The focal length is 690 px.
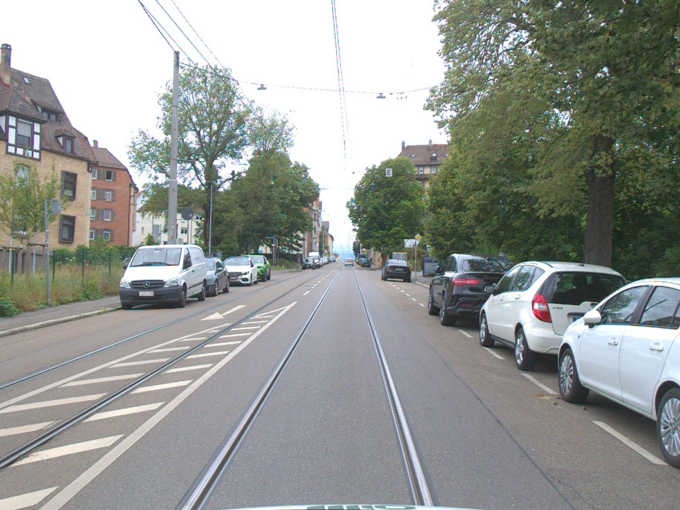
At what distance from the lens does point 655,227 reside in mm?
27974

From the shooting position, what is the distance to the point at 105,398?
23.7 feet

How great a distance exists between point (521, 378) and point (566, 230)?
74.6ft

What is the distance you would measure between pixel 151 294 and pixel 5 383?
12.1m

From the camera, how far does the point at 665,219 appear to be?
27951mm

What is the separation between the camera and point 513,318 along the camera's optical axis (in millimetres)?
11109

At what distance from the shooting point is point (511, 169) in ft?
101

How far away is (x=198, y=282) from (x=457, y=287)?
390 inches

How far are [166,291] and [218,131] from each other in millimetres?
50947

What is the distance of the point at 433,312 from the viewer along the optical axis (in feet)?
63.4

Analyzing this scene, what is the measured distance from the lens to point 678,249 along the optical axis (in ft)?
84.0

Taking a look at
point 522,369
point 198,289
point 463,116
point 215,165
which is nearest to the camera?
point 522,369

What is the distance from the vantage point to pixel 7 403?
6.97 m

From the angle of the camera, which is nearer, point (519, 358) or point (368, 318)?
point (519, 358)

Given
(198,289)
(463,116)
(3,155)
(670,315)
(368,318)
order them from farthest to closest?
(3,155) > (198,289) > (463,116) > (368,318) > (670,315)

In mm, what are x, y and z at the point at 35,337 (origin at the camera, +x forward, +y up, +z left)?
(13012, -1510, 5825)

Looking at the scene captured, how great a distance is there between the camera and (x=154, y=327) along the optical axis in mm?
14249

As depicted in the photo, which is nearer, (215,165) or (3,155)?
(3,155)

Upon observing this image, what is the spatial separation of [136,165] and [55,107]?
1631cm

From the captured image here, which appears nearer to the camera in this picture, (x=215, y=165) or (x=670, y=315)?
(x=670, y=315)

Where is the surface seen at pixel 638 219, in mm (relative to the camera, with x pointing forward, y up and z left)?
(28278, 1369, -12194)

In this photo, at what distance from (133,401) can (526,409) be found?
4.13 m

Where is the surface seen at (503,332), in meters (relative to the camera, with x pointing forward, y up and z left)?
(11.72, -1.25, -2.78)
